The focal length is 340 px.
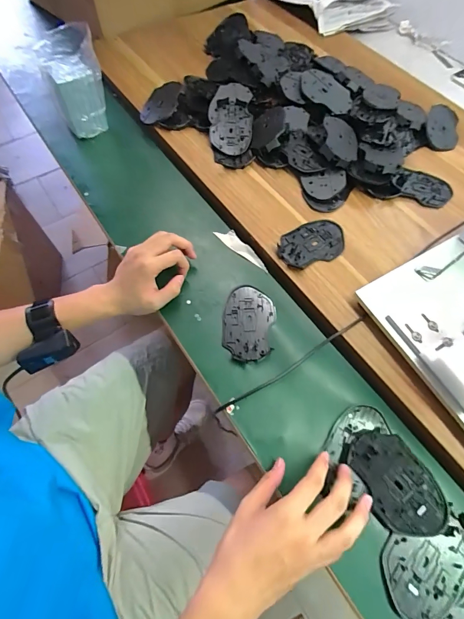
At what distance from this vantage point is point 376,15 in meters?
0.845

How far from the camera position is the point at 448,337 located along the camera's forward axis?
1.375 feet

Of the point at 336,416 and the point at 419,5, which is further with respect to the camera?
the point at 419,5

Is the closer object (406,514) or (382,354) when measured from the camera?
(406,514)

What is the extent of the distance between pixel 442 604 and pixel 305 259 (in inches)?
16.30

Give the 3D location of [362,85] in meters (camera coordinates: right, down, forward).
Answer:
(0.263, -0.451, 0.645)

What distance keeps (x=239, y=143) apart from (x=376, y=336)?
40.4 cm

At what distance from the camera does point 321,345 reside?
47.0cm

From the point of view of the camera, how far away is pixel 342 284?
0.492m

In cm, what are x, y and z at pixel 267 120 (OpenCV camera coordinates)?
(6.7, -35.2, 60.6)

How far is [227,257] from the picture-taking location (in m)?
0.548

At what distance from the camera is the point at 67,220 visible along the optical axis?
4.824 feet

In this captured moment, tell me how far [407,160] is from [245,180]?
0.300 m

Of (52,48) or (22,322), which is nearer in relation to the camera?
(22,322)

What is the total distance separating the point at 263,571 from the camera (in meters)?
0.334

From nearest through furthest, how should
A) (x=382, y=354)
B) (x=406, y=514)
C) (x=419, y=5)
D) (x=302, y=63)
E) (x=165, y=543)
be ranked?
(x=406, y=514) → (x=382, y=354) → (x=165, y=543) → (x=302, y=63) → (x=419, y=5)

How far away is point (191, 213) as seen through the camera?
1.887 feet

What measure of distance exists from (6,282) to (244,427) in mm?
798

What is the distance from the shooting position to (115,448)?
570 millimetres

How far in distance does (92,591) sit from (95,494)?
156 millimetres

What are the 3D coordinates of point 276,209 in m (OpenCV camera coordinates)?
(0.075, -0.167, 0.549)

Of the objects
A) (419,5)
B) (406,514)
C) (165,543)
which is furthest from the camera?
(419,5)

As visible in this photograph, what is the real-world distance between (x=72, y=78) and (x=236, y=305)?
18.46 inches
